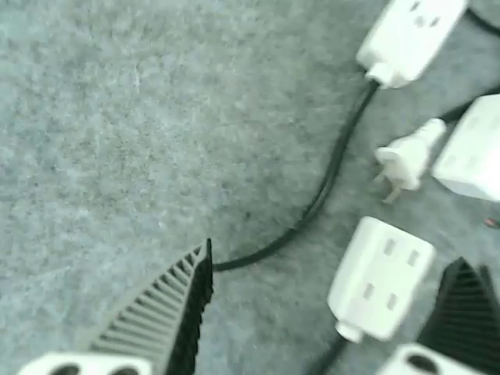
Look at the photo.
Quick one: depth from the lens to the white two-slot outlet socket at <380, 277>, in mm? The white two-slot outlet socket at <380, 277> sits about 156 mm away.
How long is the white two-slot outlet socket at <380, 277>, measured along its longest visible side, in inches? I'd say 2.2 in.
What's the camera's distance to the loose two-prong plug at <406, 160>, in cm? The camera is 16.7 cm from the loose two-prong plug at <406, 160>.
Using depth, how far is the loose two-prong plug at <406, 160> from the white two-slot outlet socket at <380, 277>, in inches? Best guess: 2.2 in.
